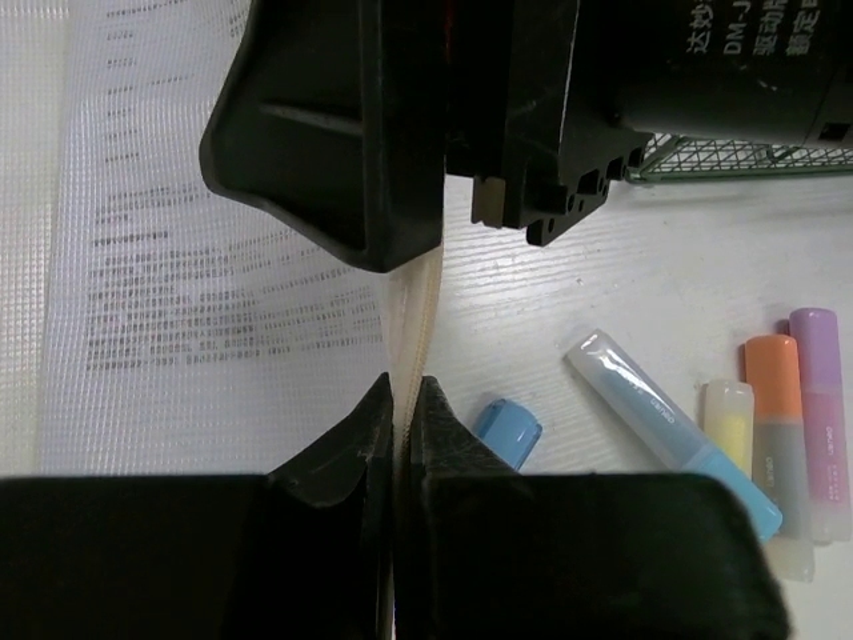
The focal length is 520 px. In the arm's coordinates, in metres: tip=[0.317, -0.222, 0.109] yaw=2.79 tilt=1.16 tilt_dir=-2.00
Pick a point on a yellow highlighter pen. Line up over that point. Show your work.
Yellow highlighter pen: pixel (729, 400)
Where the gripper would land: (385, 415)
Gap right in the image ≈ 0.173 m
Gap up in the image ≈ 0.008 m
Image right, in the arm's axes = (cos(yaw), sin(yaw)) = (cos(2.79), sin(2.79)) = (-0.939, 0.344)
Image up, in the arm's axes = (-sin(yaw), cos(yaw)) = (-0.344, -0.939)
Move = gap right * image right + gap up * image up = 0.173 * (-0.939, 0.344) + 0.008 * (-0.344, -0.939) = (-0.165, 0.052) m
New position = tip + move = (0.317, -0.222) + (-0.165, 0.052) = (0.152, -0.170) m
Distance to move = sqrt((-0.165)^2 + 0.052^2) = 0.173 m
Lined up before the move (within 0.02 m)? 0.173 >= 0.02, so no
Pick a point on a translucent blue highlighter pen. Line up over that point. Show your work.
Translucent blue highlighter pen: pixel (661, 426)
Where the gripper would land: (385, 415)
Gap right in the image ≈ 0.126 m
Gap up in the image ≈ -0.006 m
Image right, in the arm's axes = (cos(yaw), sin(yaw)) = (cos(2.79), sin(2.79)) = (-0.939, 0.344)
Image up, in the arm's axes = (-sin(yaw), cos(yaw)) = (-0.344, -0.939)
Move = gap right * image right + gap up * image up = 0.126 * (-0.939, 0.344) + (-0.006) * (-0.344, -0.939) = (-0.116, 0.049) m
New position = tip + move = (0.317, -0.222) + (-0.116, 0.049) = (0.201, -0.173) m
Distance to move = sqrt((-0.116)^2 + 0.049^2) = 0.126 m
Lined up before the move (within 0.02 m)? 0.126 >= 0.02, so no
